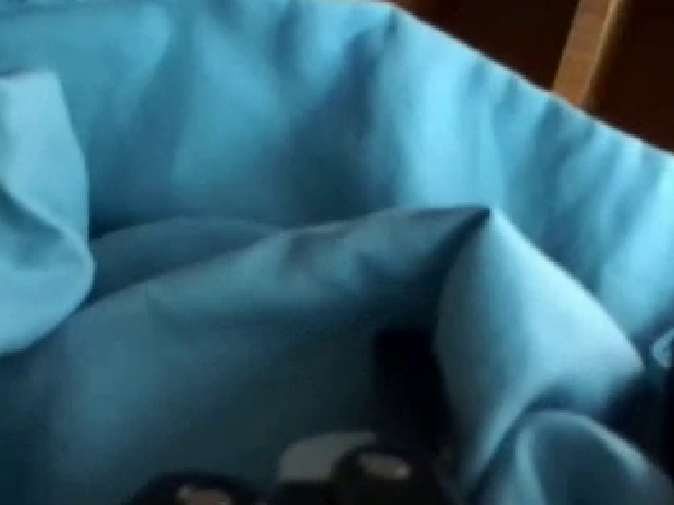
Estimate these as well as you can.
Q1. What's the camera's distance to the point at (582, 238)?
a) 11.0 inches
b) 6.9 inches
A1. b)

Q2. Taking 10 inches as the threshold, is the point at (371, 223) beyond it from the camera?
a) No
b) Yes
A2. a)

Q3. The point at (238, 35) and the point at (27, 100): which one is nearer to the camera?
a) the point at (27, 100)
b) the point at (238, 35)
A3. a)

Q4. What's the depth of the point at (45, 474) in this frame?
a) 21.5 inches
b) 39.9 inches
c) 11.6 inches
d) 6.2 inches
A4. d)

Q5. Which is farther away in this picture, the point at (479, 5) or the point at (104, 369)?
a) the point at (104, 369)
b) the point at (479, 5)
A5. b)

Q6. In the actual world, the point at (27, 100) is how far from the point at (582, 238)?
a) 3.2 inches
b) 5.8 inches
A6. a)

